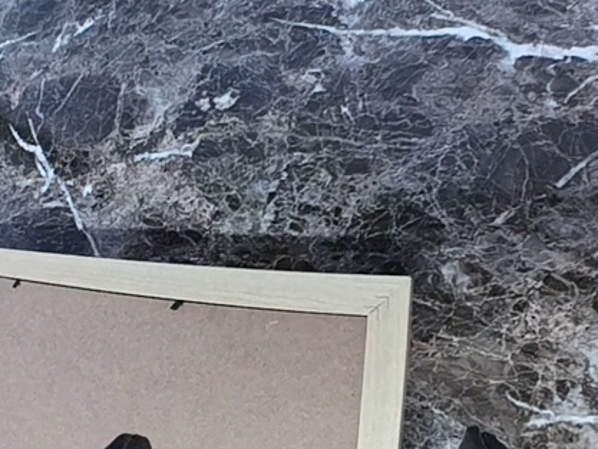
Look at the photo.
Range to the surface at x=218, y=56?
~29.6cm
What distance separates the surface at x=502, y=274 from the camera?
~22.3cm
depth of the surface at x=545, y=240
~22.0cm
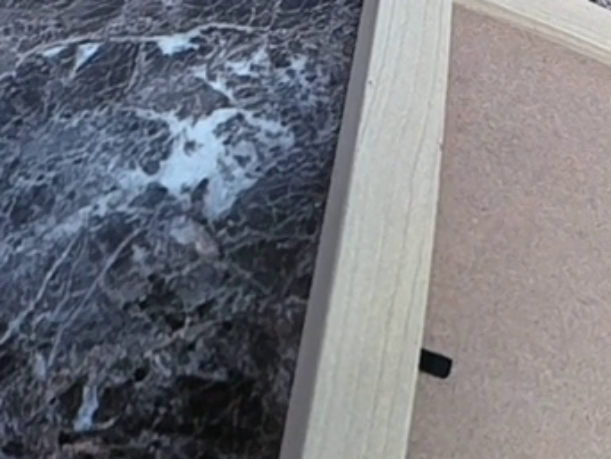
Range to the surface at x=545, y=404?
~12.7cm
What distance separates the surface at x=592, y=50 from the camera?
~16.4cm
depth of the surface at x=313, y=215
~14.1cm
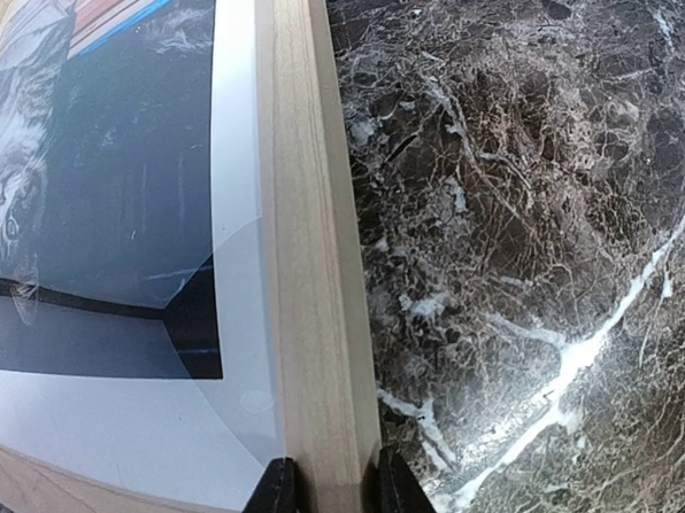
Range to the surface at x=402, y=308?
~15.4cm
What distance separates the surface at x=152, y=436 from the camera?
~11.9cm
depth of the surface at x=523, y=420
~13.9cm
